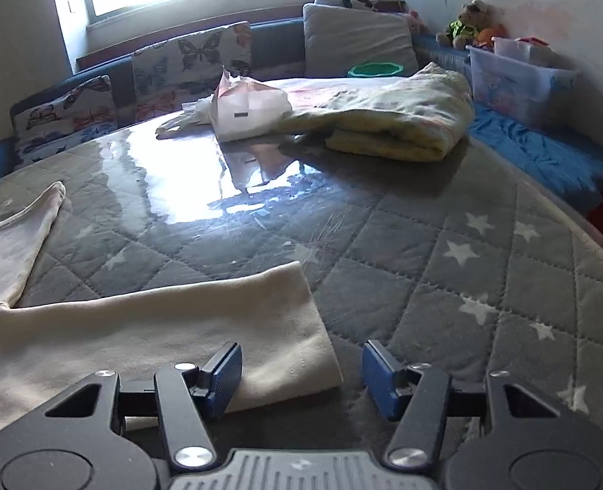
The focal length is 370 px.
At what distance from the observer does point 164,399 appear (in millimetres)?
74

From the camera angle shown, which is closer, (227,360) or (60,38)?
(227,360)

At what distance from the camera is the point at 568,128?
1.101 m

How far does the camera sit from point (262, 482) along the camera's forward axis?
47mm

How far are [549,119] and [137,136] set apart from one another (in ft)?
4.404

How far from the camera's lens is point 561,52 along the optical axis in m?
1.044

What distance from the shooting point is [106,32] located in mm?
1904

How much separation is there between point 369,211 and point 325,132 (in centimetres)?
15.4

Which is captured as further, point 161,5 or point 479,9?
point 161,5

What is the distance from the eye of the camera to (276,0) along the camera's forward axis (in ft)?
6.991

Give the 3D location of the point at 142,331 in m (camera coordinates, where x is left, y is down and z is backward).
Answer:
(0.086, 0.046, -0.181)

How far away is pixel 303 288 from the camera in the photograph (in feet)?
0.565

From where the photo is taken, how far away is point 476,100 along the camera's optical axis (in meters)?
1.331

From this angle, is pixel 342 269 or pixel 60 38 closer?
pixel 342 269

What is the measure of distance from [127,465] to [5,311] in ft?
0.768

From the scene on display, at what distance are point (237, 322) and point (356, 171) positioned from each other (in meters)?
0.192

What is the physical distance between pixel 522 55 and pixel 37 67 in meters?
2.334

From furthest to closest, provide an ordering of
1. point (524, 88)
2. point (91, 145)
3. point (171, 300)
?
point (524, 88) → point (91, 145) → point (171, 300)

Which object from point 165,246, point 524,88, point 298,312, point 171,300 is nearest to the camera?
point 298,312

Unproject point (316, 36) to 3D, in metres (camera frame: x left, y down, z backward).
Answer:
(-0.076, -1.060, -1.637)

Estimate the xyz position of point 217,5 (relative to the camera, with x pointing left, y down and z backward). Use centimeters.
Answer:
(56.4, -163.4, -204.7)

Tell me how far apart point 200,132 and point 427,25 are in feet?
6.652

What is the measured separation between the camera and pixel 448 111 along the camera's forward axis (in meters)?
0.336
